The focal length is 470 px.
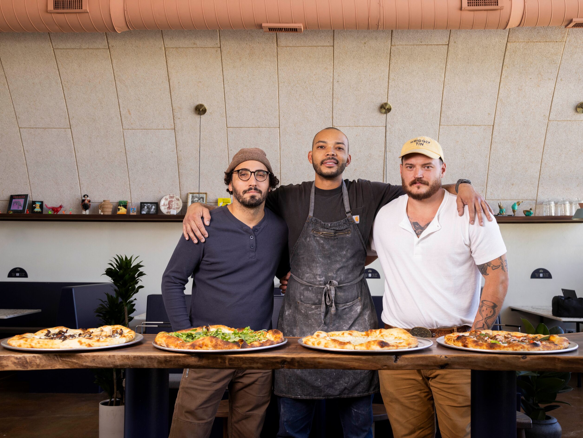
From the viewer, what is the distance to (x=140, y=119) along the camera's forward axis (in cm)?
561

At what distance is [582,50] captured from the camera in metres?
5.04

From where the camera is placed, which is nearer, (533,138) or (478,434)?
(478,434)

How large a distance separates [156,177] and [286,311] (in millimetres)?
4121

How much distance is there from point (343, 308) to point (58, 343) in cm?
121

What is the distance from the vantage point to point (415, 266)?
1.94m

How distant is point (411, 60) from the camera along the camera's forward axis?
5163mm

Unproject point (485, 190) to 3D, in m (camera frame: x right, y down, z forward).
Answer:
(2.42, -0.35, 5.75)

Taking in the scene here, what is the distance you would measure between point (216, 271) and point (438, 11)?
3.31 m

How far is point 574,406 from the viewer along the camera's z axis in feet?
14.3

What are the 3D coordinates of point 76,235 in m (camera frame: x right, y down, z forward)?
(-2.83, 0.22, 6.24)

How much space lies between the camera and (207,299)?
2.07 metres

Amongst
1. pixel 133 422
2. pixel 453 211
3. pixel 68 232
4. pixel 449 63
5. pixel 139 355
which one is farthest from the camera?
pixel 68 232

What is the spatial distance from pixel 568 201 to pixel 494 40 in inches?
85.3

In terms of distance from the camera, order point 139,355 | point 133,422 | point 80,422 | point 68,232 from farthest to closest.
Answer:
1. point 68,232
2. point 80,422
3. point 133,422
4. point 139,355

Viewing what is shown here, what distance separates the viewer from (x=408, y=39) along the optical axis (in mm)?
5063

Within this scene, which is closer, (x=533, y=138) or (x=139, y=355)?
(x=139, y=355)

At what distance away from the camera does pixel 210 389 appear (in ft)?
6.43

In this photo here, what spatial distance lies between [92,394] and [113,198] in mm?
2375

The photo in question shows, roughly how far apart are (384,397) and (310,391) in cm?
36

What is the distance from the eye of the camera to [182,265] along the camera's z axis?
2097mm

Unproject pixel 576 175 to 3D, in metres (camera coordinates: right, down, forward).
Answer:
(3.50, -0.53, 5.64)

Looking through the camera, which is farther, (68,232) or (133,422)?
(68,232)
